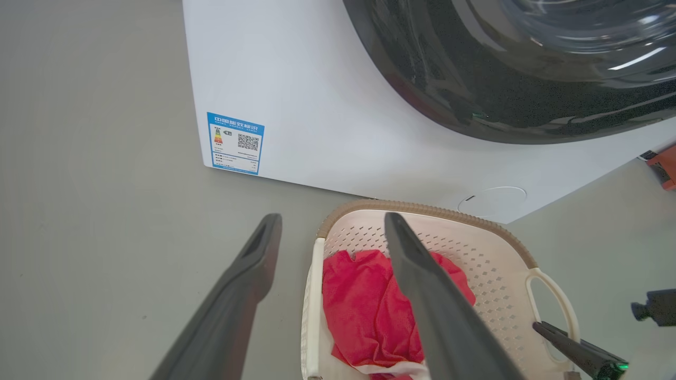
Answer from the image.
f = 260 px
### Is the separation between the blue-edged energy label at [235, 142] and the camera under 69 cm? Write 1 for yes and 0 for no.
1

